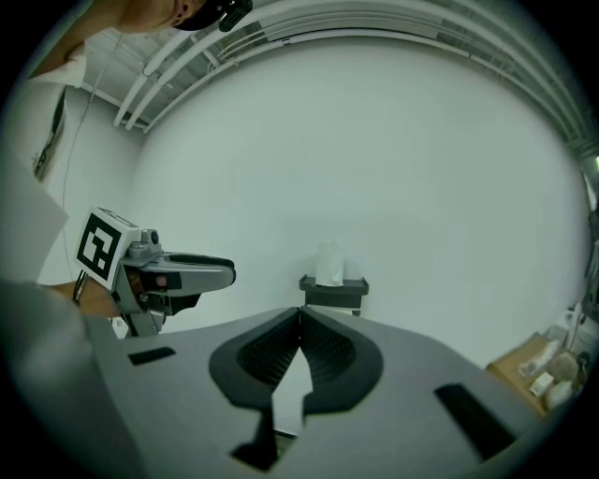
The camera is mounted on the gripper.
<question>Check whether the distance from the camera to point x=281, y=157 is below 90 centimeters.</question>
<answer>Yes.</answer>
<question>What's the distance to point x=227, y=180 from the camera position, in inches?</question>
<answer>19.8 inches, roughly.</answer>
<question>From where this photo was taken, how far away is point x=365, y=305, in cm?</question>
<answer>I'd estimate 35.9 centimeters.</answer>
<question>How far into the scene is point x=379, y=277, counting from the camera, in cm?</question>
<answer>Around 35.5 centimeters.</answer>
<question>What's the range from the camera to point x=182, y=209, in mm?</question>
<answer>It's about 581 millimeters away.</answer>
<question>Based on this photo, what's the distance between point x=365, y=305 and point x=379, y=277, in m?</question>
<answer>Around 0.090 meters, point to point.</answer>
